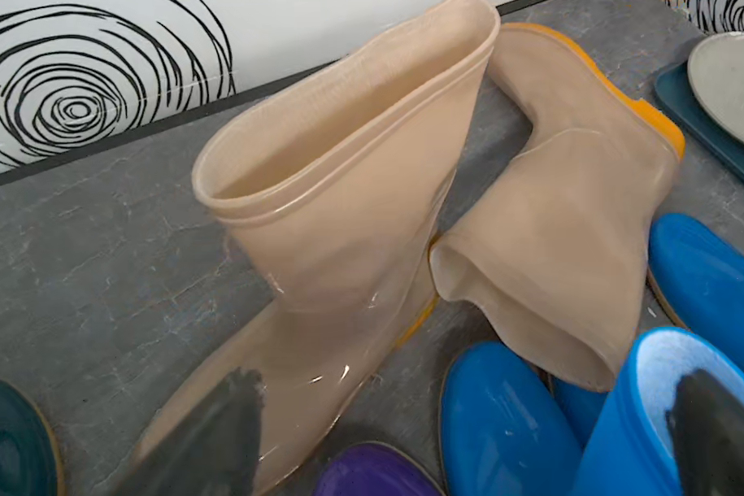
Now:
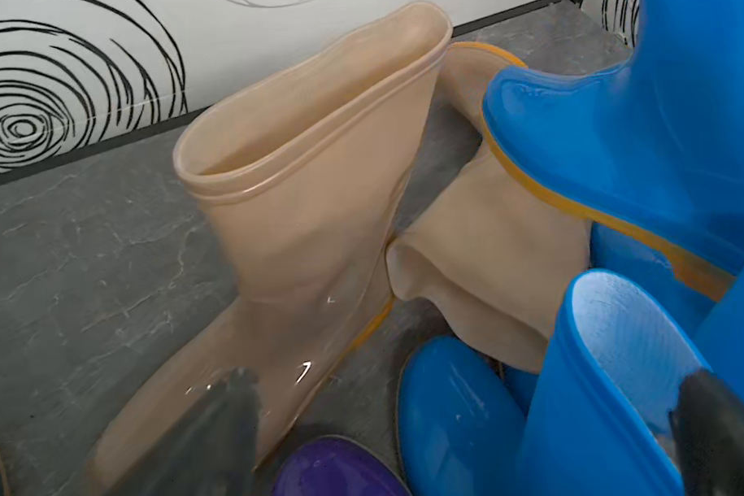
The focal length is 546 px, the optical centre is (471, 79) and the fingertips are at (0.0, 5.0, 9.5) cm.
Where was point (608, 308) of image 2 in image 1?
[676, 367]
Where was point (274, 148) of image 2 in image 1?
[301, 166]
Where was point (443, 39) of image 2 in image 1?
[490, 35]
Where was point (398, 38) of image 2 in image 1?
[439, 35]
